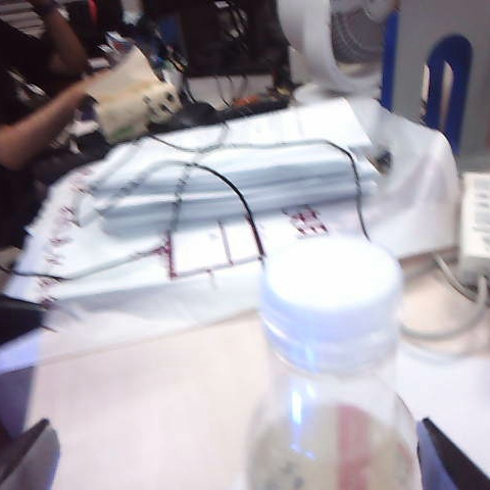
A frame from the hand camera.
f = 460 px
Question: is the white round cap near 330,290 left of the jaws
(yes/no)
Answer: no

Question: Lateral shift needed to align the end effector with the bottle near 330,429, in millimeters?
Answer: 24 millimeters right

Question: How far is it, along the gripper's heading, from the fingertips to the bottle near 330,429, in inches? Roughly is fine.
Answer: around 1 inch

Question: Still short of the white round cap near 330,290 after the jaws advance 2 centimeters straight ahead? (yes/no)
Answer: yes

